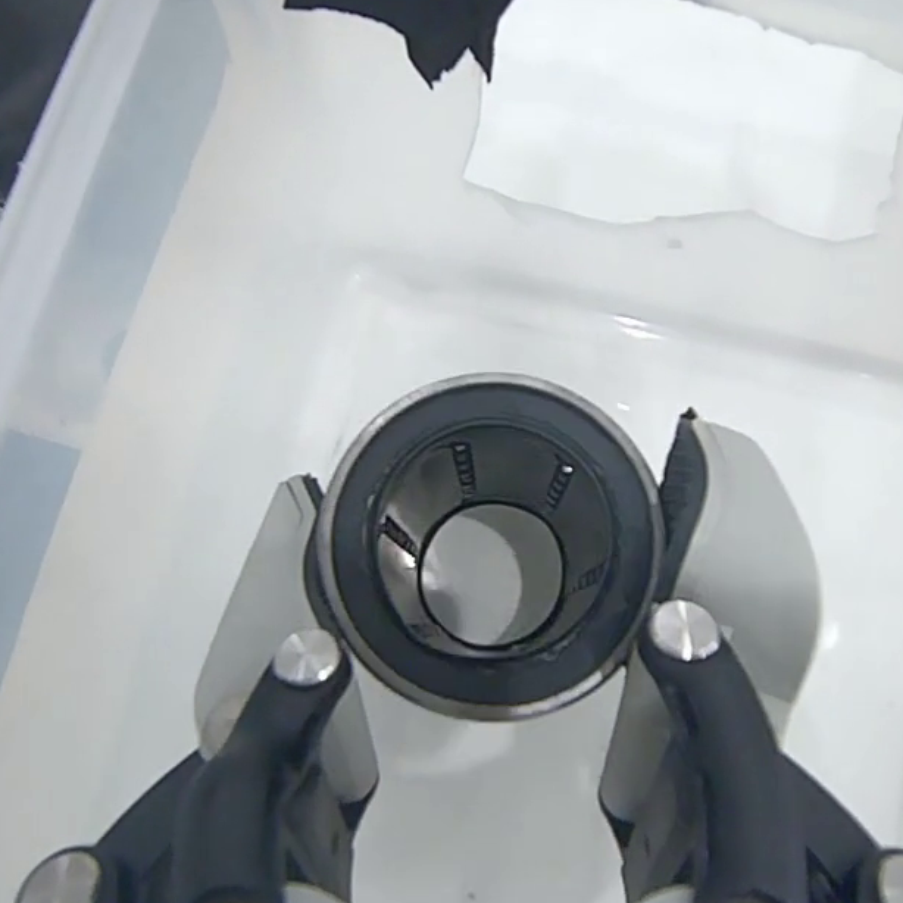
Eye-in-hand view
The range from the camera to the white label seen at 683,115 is 117 mm.
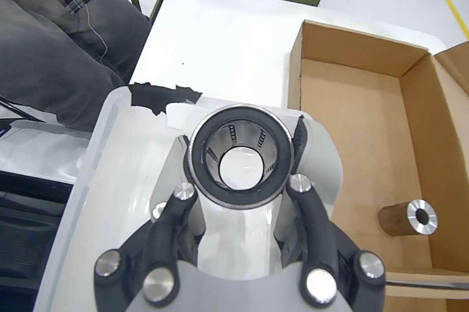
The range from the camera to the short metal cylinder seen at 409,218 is 228 mm.
